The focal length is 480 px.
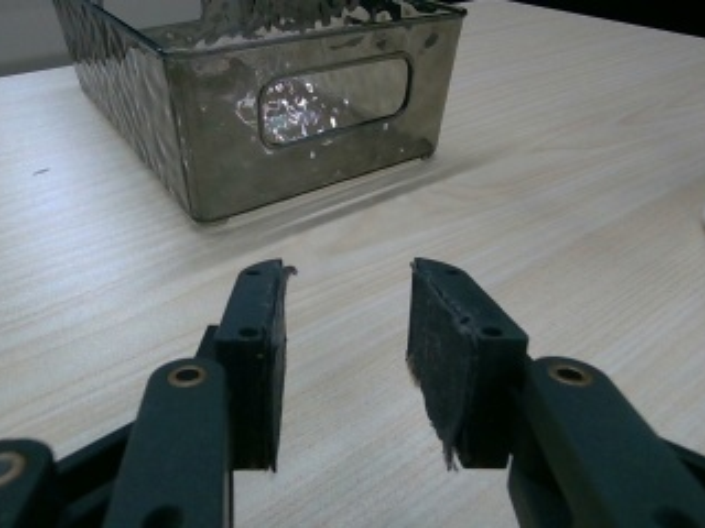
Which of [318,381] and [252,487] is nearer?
[252,487]

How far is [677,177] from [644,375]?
0.672 ft

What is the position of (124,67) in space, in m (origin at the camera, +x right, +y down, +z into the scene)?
(-0.119, -0.103, 0.239)

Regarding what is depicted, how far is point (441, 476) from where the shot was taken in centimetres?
13.9

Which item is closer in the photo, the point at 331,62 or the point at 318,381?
the point at 318,381

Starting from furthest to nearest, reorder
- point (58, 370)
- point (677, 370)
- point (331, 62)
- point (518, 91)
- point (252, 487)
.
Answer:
1. point (518, 91)
2. point (331, 62)
3. point (677, 370)
4. point (58, 370)
5. point (252, 487)

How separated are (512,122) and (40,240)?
344 millimetres

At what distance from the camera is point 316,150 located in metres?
0.253

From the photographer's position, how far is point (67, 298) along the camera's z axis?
0.599 ft

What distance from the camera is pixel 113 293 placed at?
188 mm

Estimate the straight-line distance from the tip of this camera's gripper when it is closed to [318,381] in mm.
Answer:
59

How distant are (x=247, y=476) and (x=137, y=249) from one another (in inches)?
4.94

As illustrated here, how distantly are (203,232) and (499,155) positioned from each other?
210mm

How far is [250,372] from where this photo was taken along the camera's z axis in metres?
0.073

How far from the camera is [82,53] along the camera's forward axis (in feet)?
1.067

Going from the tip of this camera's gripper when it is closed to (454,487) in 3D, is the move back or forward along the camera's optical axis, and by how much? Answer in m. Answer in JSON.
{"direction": "forward", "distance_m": 0.023}

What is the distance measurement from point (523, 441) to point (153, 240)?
19.5 centimetres

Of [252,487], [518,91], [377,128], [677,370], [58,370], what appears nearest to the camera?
[252,487]

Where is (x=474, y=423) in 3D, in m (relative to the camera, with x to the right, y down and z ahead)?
(0.019, 0.025, 0.077)

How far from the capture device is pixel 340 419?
0.494 feet

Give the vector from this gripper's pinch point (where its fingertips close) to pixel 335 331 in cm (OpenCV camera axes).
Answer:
(-0.6, 1.8, 6.8)

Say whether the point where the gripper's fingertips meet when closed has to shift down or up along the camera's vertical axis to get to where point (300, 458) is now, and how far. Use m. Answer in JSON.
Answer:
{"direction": "down", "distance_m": 0.049}

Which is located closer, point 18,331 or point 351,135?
point 18,331

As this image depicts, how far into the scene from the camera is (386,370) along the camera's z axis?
0.169 metres

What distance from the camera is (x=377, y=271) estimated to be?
0.705 ft

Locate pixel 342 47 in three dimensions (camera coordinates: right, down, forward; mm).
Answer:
(-5, -102, 226)

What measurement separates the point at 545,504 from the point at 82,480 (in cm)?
6.2
